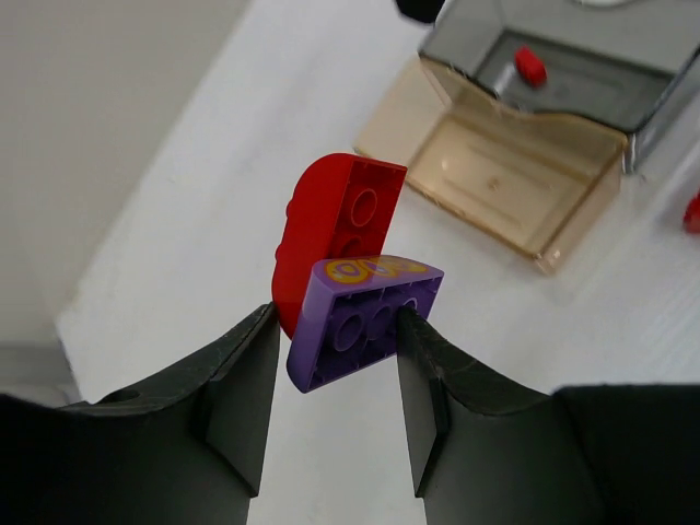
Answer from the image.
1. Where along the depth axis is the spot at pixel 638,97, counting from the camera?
27.7 cm.
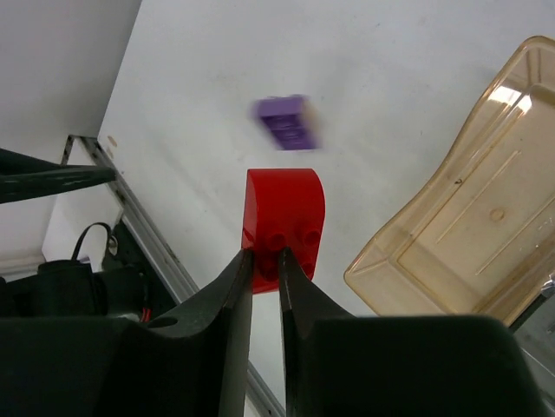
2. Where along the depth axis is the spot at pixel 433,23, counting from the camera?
23.6 cm.
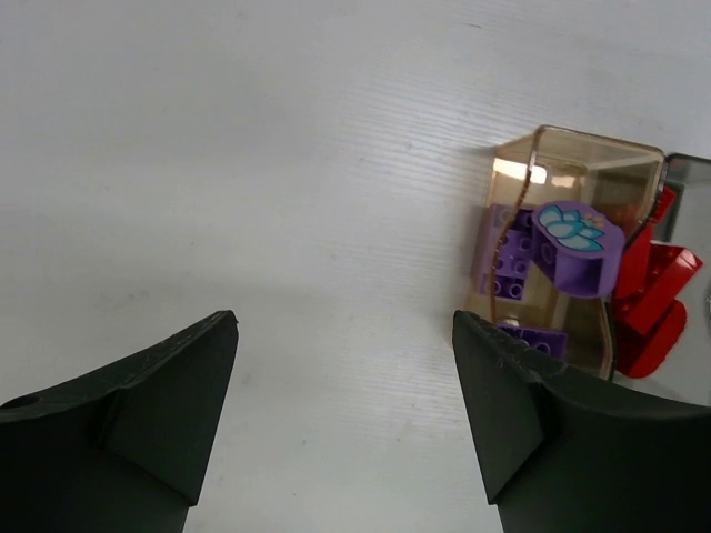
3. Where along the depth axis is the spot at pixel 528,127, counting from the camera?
29.9 cm.
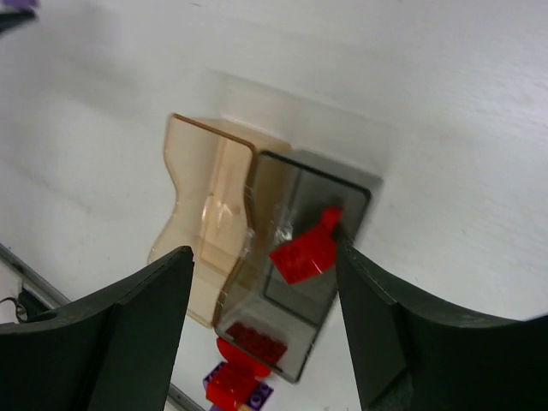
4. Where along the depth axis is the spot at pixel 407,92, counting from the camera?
23.2 cm.
